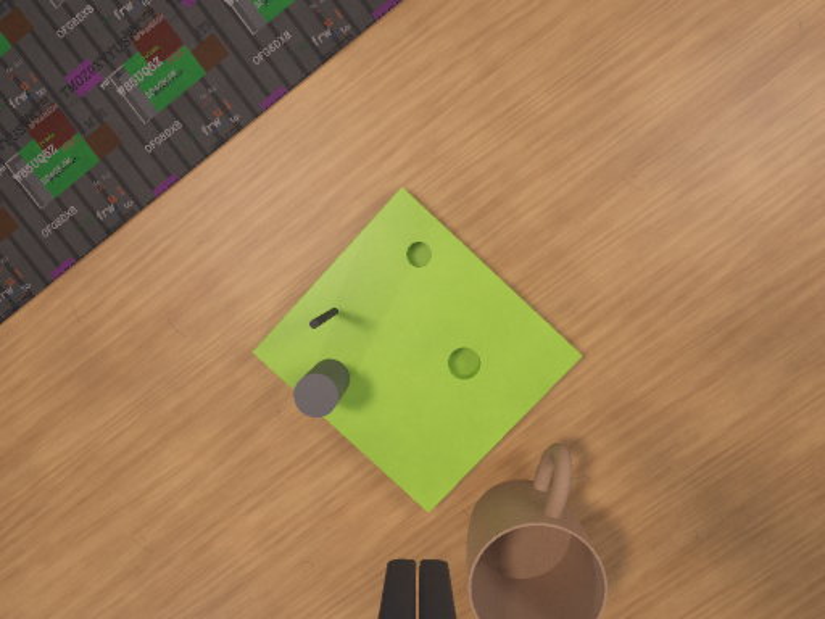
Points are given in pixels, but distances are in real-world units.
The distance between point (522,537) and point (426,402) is 113 millimeters.
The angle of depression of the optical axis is 84°.
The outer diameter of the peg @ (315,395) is 25 millimeters.
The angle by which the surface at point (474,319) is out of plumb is 90°.
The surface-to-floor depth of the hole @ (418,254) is 13 millimeters.
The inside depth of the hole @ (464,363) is 14 millimeters.
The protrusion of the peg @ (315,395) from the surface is 45 millimeters.
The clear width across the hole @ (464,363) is 20 millimeters.
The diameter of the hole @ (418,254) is 16 millimeters.
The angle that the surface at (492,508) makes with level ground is 87°.
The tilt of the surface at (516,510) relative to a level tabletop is 89°.
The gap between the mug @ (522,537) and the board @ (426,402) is 20 millimeters.
